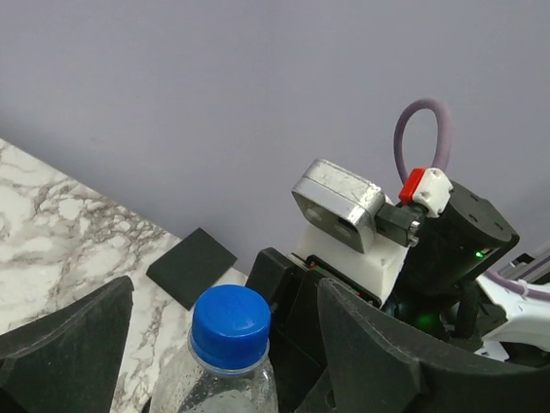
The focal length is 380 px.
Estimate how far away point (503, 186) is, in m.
0.594
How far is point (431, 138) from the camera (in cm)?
57.6
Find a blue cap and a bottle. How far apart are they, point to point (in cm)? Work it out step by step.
Blue cap: pixel (231, 325), depth: about 13.7 cm
Bottle: pixel (213, 409), depth: about 15.0 cm
Gap in the image plane: about 3.7 cm
Depth gap = 15.0 - 13.7 = 1.3 cm
Distance = sqrt(gap in the image plane^2 + depth gap^2) = sqrt(3.7^2 + 1.3^2) = 3.9 cm
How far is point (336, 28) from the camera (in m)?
0.519
